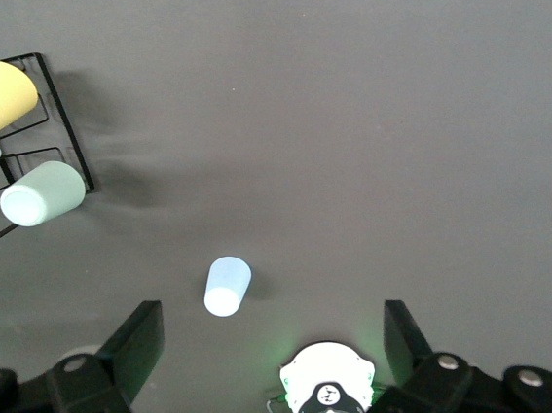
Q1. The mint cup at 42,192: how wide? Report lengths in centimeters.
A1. 7.0 cm.

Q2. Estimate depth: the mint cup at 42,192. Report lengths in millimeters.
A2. 480 mm.

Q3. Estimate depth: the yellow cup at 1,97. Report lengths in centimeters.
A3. 45.8 cm.

